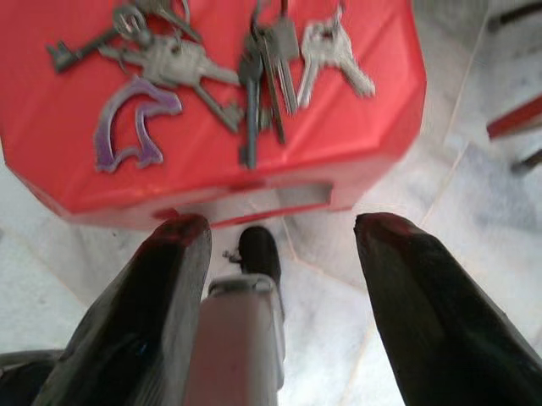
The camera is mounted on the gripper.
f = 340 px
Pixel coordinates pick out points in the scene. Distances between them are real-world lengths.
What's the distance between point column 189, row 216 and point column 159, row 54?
0.144 m.
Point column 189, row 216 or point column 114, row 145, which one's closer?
Point column 189, row 216.
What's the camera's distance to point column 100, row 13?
0.207 m.
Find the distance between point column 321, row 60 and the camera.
0.193 m.
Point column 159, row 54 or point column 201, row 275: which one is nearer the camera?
Point column 201, row 275.
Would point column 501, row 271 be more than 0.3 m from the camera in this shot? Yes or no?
Yes.
